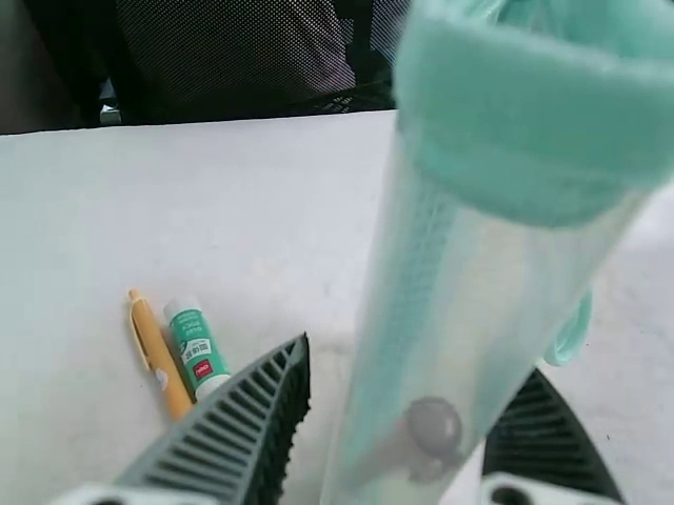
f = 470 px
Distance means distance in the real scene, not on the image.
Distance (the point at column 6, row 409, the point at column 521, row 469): 0.270 metres.
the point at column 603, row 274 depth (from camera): 0.315 metres.
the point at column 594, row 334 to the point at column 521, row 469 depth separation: 0.195 metres.
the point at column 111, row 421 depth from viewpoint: 0.245 metres.
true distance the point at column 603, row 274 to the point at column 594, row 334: 0.055 metres.
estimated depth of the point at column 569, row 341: 0.269 metres.
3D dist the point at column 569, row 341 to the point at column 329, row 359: 0.135 metres.
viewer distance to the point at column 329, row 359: 0.268 metres.
